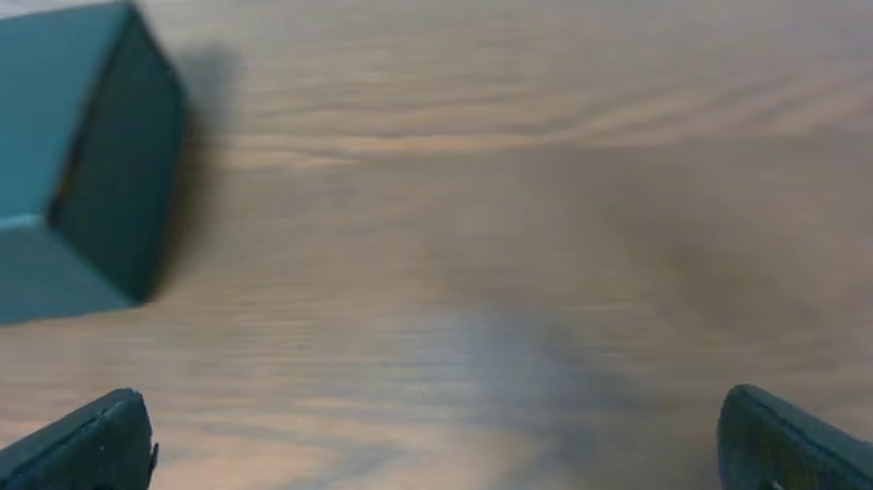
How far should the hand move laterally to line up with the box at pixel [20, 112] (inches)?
left 8.3
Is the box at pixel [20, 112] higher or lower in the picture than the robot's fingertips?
higher
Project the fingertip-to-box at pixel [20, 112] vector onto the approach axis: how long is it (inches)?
8.7
